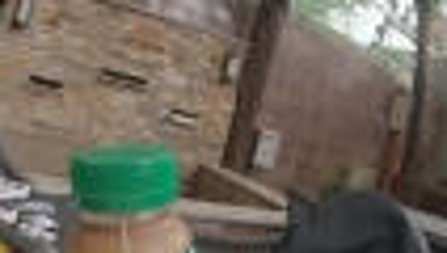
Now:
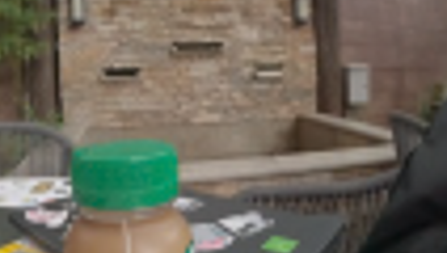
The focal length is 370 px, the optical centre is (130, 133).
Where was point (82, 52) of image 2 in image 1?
[14, 53]
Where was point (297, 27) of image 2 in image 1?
[222, 84]
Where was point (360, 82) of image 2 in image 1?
[269, 148]
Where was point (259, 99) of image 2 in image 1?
[168, 140]
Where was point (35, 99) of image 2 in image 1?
out of view
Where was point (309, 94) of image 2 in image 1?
[217, 148]
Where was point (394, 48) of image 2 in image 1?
[310, 123]
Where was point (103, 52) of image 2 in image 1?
[34, 59]
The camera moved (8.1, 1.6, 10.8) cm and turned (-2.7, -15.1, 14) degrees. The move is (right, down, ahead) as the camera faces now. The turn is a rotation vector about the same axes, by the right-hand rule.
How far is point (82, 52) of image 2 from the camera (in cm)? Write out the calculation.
In image 1: (14, 53)
Lens distortion: too large to triangulate
Depth by eye ≈ 317.2 cm
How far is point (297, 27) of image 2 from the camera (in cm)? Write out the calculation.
In image 1: (222, 84)
Lens distortion: too large to triangulate
Depth by eye ≈ 322.7 cm
